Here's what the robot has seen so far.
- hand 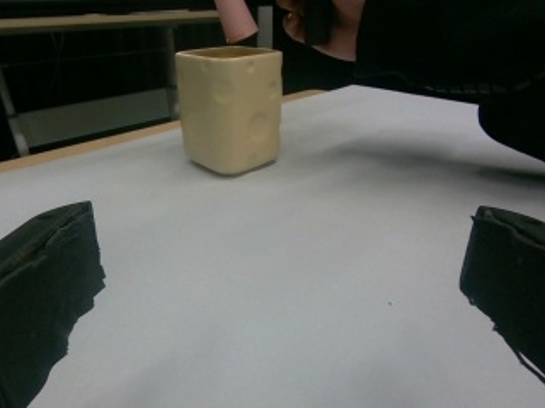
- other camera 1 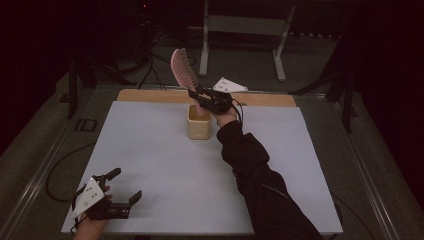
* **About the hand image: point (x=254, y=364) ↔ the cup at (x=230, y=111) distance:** 23 centimetres.
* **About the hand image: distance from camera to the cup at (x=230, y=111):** 33 centimetres.
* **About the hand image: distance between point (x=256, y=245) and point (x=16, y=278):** 21 centimetres.
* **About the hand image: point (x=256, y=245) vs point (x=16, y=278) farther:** Point (x=256, y=245).
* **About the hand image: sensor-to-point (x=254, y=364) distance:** 18 centimetres.
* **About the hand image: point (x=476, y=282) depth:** 9 centimetres.
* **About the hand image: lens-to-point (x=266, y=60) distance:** 34 centimetres.
